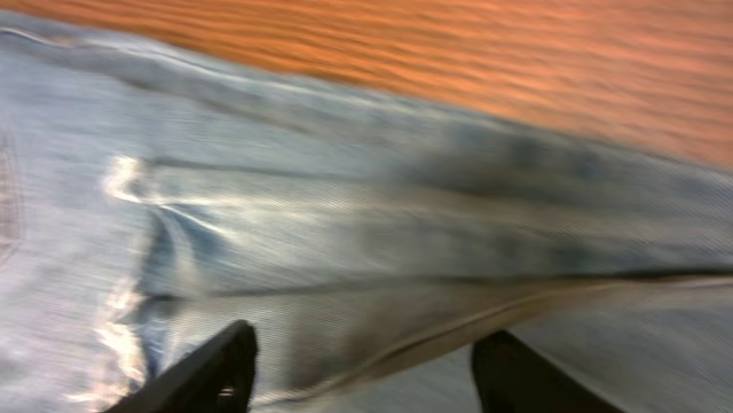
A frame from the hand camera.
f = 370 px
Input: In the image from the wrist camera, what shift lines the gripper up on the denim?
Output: Right 0.5 cm; up 0.8 cm
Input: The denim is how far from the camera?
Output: 13.8 cm
